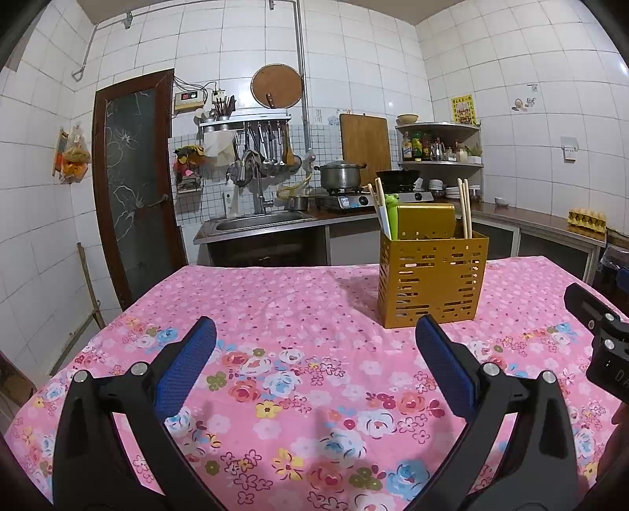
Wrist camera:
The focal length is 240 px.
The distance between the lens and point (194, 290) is 463 millimetres.
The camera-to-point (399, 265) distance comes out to 295 millimetres.
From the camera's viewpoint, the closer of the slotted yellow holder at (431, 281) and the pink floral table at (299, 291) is the slotted yellow holder.
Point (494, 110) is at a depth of 1281 millimetres.
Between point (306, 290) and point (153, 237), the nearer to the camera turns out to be point (306, 290).
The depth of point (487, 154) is 1498 millimetres.
